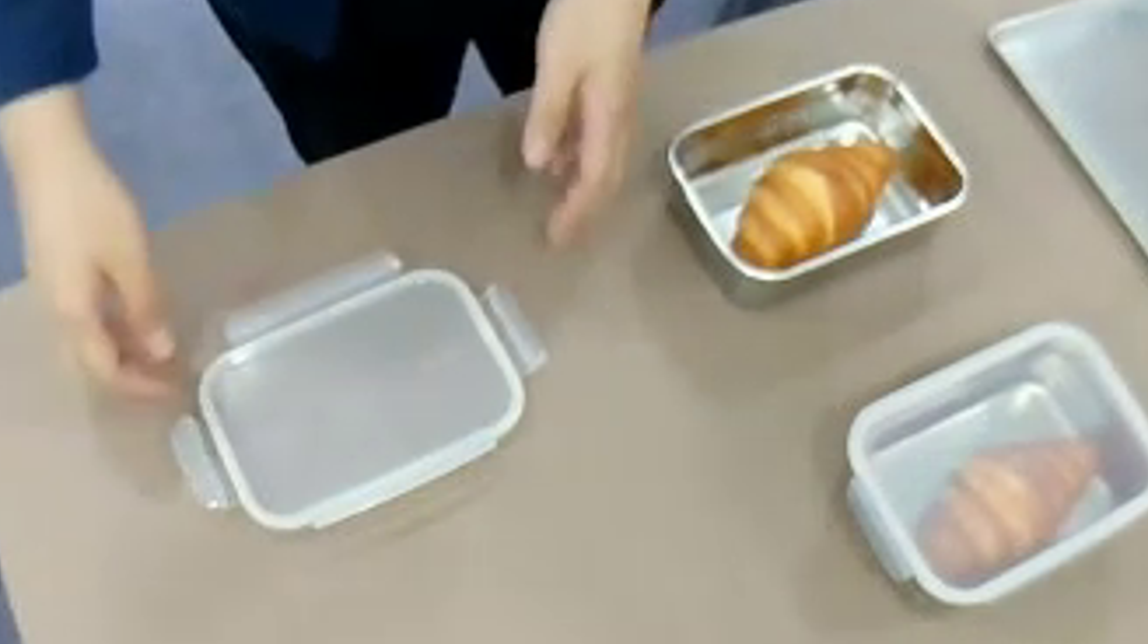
Q1. How wide is the croissant at [813, 201] where the fingers would close on it? No need to be exact.
A1. 65 millimetres

